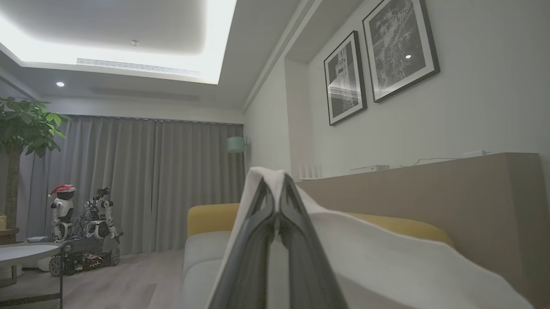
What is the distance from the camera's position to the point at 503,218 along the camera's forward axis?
2.011 ft

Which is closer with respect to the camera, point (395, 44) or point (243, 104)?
point (395, 44)

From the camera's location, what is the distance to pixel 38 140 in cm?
231.4

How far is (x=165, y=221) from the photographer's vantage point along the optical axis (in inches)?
128.90

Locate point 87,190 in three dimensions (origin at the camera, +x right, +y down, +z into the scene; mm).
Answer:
(-2652, 507, 2966)

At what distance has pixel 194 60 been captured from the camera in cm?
282.7

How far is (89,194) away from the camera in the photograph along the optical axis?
2.959 meters

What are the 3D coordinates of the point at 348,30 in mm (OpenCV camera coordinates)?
(576, -981, 1738)

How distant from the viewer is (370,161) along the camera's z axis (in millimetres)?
1471

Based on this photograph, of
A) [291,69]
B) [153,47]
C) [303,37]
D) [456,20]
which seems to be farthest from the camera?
[153,47]

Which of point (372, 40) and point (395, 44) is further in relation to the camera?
point (372, 40)

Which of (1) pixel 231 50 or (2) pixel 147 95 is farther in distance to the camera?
(2) pixel 147 95

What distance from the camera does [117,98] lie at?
10.989ft

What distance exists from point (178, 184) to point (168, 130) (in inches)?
35.48

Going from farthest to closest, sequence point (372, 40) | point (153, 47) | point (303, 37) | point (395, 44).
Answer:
point (153, 47) > point (303, 37) > point (372, 40) > point (395, 44)

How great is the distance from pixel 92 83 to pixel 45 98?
0.859 m

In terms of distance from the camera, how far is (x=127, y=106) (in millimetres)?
3378

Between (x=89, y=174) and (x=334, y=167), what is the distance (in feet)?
11.073

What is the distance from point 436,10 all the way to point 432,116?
53.0cm

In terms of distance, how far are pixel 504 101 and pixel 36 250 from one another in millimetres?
2800

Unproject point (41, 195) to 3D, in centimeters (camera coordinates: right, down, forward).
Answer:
(-313.1, 55.0, 273.9)

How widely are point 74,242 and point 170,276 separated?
51.06 inches

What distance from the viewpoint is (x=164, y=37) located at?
2.424 meters
